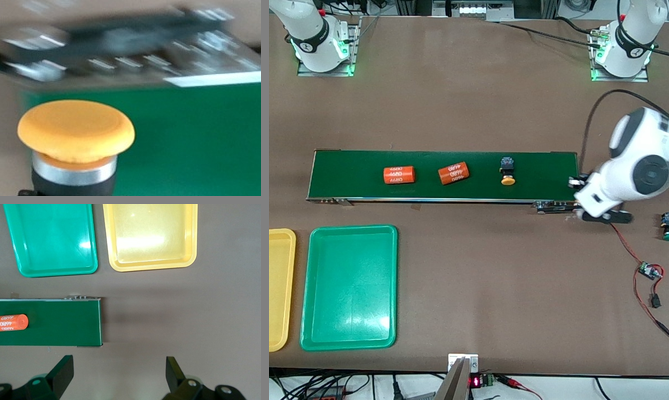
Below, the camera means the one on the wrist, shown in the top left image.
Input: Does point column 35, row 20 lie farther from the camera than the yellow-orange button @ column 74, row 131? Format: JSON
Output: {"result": true}
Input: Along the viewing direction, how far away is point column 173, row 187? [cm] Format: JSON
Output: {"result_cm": 23.2}
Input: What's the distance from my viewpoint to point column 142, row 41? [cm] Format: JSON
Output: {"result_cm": 20.6}
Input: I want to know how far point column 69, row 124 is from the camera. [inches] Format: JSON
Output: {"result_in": 5.2}
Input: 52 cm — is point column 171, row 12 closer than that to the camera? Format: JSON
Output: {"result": true}
